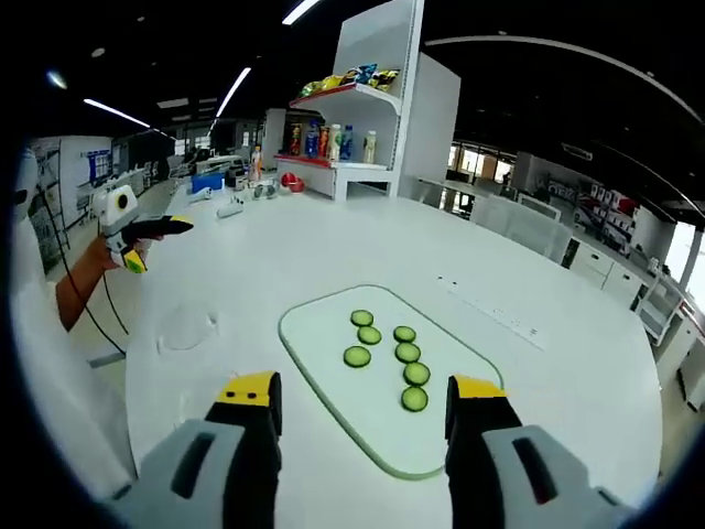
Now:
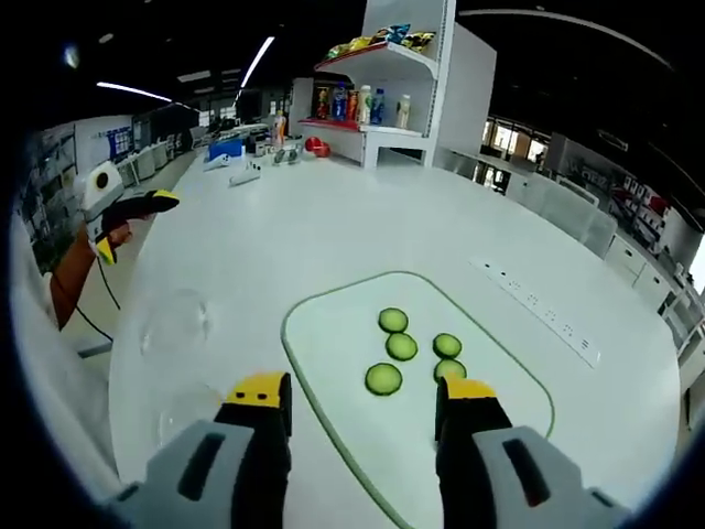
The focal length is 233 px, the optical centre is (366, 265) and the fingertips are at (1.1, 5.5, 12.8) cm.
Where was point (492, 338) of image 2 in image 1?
[443, 330]
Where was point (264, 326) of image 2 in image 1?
[262, 329]
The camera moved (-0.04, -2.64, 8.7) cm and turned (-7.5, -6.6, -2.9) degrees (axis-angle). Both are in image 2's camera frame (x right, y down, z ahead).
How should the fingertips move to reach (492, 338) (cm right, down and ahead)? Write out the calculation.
In image 1: (443, 330)
Lens distortion: too large to triangulate
Depth by eye ≈ 24.1 cm
Right of the camera ≈ 15.2 cm
Down from the camera ≈ 8.9 cm
Offset = (right, down, depth) - fingertips = (15.2, 8.9, 24.1) - (1.1, 5.5, 12.8) = (14.1, 3.4, 11.3) cm
Would the fingertips close on that exact spot? no
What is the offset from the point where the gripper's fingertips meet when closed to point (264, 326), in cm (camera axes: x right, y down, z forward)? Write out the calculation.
In image 1: (262, 329)
Lens distortion: small
With the camera's turn undone = (262, 329) rotated by (7.5, 6.6, 2.9) degrees = (293, 291)
Shift in y = 291 - 326 = -35 px
Pixels from centre = 291 - 265 = 26 px
Depth = (focal length * move down - pixels from centre * move ahead) / shift = (233 * (-2.64) - 26 * 8.7) / (-35) = (-615.12 - 226.2) / (-35) = -841.32 / (-35) = 24.0 cm
Right of the camera ≈ -11.6 cm
Down from the camera ≈ 7.0 cm
Offset = (right, down, depth) - fingertips = (-11.6, 7.0, 24.0) - (1.1, 5.5, 12.8) = (-12.7, 1.5, 11.2) cm
Would the fingertips close on that exact spot? no
